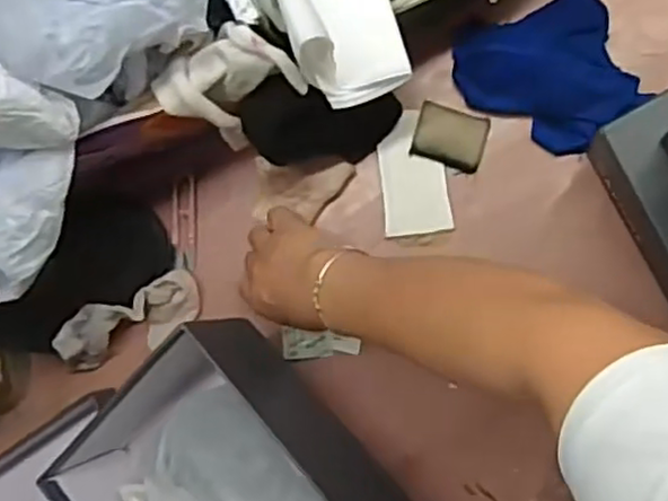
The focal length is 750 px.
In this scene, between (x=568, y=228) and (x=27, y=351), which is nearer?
(x=568, y=228)

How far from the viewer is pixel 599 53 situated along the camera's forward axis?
1.954 feet

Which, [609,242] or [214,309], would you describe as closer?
[609,242]

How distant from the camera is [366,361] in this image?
2.082 feet

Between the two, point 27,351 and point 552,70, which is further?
point 27,351

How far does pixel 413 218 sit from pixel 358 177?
2.39 inches

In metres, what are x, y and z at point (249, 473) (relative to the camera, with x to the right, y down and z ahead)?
(-0.057, 0.158, 0.525)

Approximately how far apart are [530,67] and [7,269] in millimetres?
420

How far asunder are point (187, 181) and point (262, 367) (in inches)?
7.88

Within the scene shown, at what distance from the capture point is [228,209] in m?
0.675

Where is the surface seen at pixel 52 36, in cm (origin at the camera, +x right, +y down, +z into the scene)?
(-16.1, -12.3, 46.9)

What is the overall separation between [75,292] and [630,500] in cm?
51.0

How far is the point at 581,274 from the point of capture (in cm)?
61.5

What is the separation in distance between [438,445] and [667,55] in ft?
1.235

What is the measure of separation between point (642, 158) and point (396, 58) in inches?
7.33

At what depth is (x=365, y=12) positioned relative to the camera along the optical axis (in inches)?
21.19

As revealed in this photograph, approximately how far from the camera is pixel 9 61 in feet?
1.592

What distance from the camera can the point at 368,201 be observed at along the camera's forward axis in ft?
2.115

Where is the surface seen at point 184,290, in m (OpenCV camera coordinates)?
(-0.123, 0.036, 0.649)

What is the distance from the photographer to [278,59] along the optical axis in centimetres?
51.3

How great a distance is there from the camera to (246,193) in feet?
2.215
